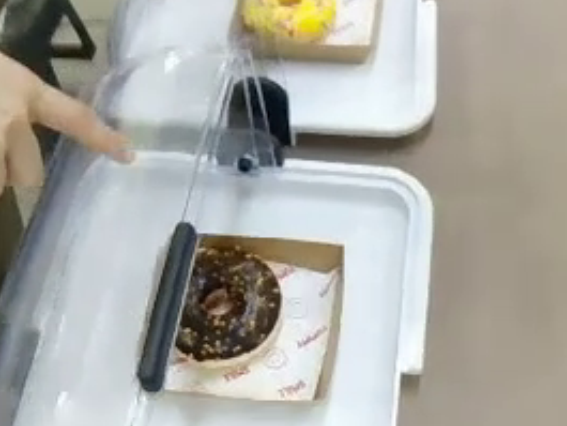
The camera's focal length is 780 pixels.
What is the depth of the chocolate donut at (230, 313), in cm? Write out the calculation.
Physical size ≈ 8.9 cm
Edges: (218, 365), (246, 253)
Apparent size = √((246 − 218)² + (365 − 253)²) = 115 px
Depth = focal length × physical size ÷ apparent size = 780 × 8.9 ÷ 115 = 60.4 cm
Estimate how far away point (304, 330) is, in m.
0.583
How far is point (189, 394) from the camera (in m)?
0.564
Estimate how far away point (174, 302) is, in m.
0.385
